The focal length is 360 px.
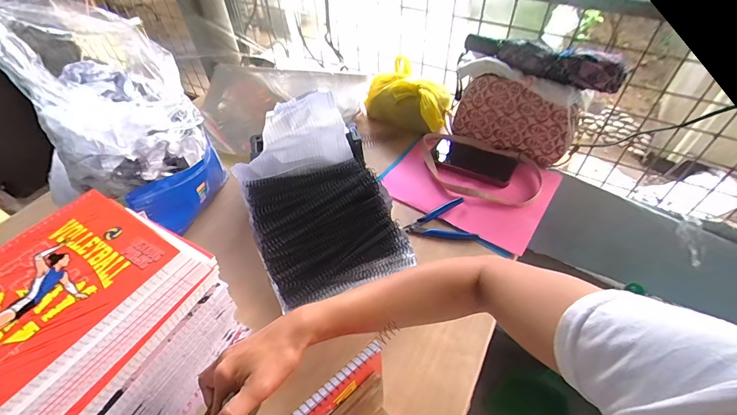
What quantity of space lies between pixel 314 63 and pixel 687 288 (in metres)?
1.098

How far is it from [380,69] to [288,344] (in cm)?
72.9

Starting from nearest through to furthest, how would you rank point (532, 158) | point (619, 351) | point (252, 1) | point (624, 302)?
point (619, 351) → point (624, 302) → point (532, 158) → point (252, 1)

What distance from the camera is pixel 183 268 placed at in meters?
0.335

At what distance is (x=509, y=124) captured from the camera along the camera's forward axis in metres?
0.692

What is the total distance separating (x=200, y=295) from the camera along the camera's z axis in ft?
1.321

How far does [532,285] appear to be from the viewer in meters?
0.349

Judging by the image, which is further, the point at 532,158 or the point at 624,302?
the point at 532,158

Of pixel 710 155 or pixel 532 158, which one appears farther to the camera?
pixel 710 155

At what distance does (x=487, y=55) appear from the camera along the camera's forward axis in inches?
26.59

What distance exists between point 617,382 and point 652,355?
2.7cm

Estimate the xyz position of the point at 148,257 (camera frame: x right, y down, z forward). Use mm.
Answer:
(-198, 45, 323)

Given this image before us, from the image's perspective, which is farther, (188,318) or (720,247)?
(720,247)

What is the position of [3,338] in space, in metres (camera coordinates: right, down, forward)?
(-0.282, 0.101, 0.276)

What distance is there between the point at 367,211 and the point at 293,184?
0.146 metres

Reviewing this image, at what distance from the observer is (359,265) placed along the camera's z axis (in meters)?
0.558

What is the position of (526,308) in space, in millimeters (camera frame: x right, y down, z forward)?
(148, 94, 334)

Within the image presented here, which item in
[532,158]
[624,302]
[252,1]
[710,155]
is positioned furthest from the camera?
[252,1]

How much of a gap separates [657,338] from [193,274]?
0.364 m

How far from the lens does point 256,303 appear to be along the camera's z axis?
563 millimetres

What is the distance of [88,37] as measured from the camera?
487mm

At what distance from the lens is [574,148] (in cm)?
74.2

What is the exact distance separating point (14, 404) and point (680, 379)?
1.387 feet
